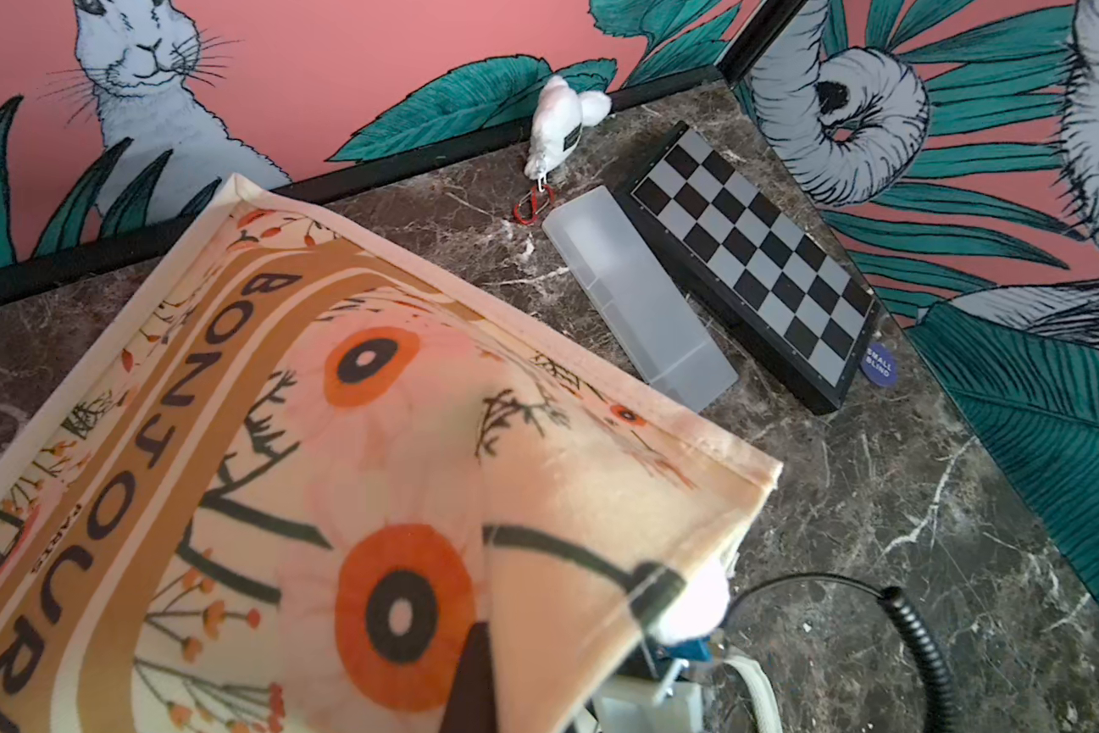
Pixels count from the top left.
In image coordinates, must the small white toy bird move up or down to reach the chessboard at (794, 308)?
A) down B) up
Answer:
A) down
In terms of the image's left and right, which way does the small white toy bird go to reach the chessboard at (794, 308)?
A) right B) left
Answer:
A) right
